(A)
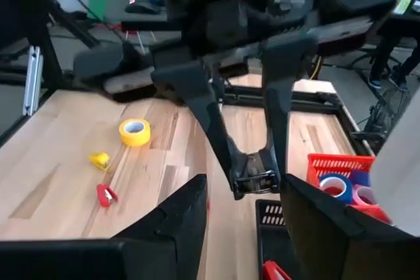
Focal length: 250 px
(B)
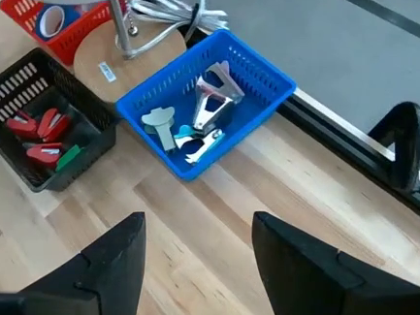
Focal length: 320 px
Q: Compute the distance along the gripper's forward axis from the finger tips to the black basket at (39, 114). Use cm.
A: 29.8 cm along the approach axis.
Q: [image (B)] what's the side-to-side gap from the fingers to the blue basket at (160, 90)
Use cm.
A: Close to 2.6 cm left.
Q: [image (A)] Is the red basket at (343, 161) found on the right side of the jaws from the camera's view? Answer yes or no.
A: yes
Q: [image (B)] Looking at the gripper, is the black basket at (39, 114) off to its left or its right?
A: I'm going with left.
